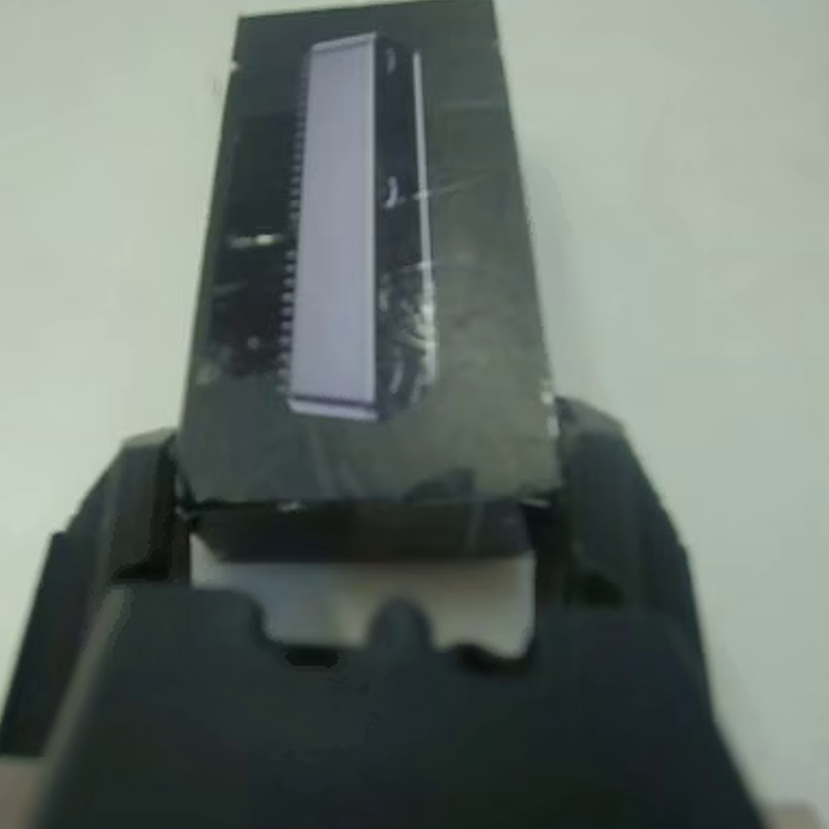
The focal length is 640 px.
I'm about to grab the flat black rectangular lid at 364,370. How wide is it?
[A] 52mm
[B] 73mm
A
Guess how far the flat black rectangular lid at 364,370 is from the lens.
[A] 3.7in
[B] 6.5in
A
